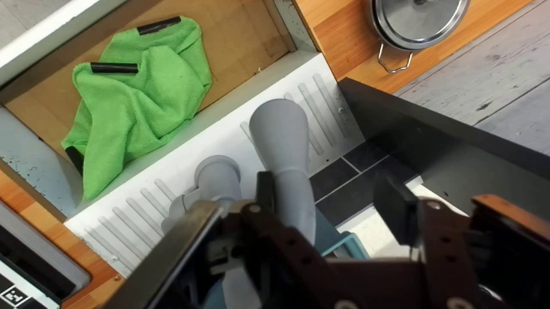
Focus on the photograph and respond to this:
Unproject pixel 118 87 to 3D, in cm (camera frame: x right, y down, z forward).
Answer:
(-17.5, -7.6, 35.5)

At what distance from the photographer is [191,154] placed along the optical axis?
0.34 meters

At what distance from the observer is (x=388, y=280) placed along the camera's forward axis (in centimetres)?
8.8

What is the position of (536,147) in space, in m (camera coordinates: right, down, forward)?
(0.164, -0.004, 0.197)

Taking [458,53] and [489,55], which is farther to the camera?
[458,53]

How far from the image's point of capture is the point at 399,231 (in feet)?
0.46

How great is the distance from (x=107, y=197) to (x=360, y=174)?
271 mm

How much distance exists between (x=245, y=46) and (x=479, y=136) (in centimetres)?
30.3

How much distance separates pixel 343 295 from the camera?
72mm

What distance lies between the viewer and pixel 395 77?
13.52 inches

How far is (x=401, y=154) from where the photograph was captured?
0.933 feet

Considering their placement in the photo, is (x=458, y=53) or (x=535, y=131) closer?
(x=535, y=131)

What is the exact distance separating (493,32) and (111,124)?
43.0cm

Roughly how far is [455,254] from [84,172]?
1.238ft

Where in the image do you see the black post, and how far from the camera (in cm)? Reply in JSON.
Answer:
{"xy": [438, 135], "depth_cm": 20.0}

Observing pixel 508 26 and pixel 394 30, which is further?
pixel 508 26

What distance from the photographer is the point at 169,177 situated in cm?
34.6

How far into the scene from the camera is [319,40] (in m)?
0.32
